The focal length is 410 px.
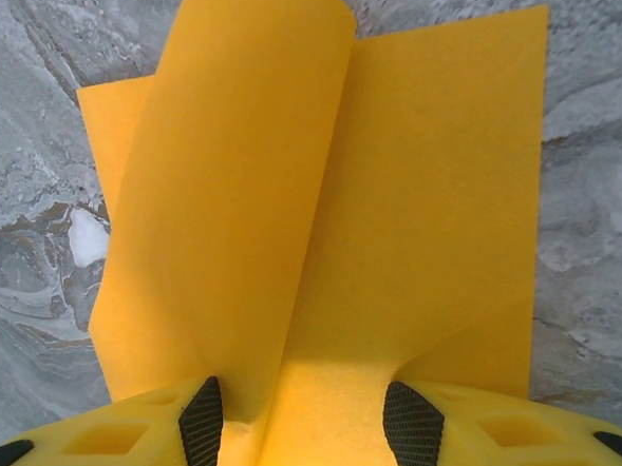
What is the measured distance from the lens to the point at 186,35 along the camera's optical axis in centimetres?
8.3

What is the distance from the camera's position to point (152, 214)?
0.326 ft

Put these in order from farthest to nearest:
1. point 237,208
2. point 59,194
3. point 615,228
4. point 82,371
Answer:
1. point 82,371
2. point 59,194
3. point 237,208
4. point 615,228

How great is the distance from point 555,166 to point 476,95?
1.7 cm

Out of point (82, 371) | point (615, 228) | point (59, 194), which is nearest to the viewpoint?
point (615, 228)

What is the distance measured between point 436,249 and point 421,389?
28 mm

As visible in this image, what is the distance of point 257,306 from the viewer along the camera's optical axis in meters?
0.095

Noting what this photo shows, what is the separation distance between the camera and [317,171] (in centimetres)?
8.1

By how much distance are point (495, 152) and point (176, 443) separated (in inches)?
2.80

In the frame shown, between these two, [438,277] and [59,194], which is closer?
[438,277]

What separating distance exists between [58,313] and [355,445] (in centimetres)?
10.4

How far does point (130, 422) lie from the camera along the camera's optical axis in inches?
2.76

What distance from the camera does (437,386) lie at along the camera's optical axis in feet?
0.265

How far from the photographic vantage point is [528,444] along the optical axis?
6.7 centimetres

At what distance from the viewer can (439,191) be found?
7.3 cm

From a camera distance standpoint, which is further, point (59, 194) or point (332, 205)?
point (59, 194)

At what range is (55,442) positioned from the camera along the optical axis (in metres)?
0.064

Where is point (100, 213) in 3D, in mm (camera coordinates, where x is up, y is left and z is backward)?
(5, 57, -112)

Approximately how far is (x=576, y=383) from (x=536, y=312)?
1.5cm

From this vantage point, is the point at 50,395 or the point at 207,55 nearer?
the point at 207,55

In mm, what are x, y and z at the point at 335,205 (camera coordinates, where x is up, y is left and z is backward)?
(6, -5, -82)

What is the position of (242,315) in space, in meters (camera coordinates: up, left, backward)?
(-0.019, 0.016, -0.097)

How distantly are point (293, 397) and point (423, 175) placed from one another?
0.062m
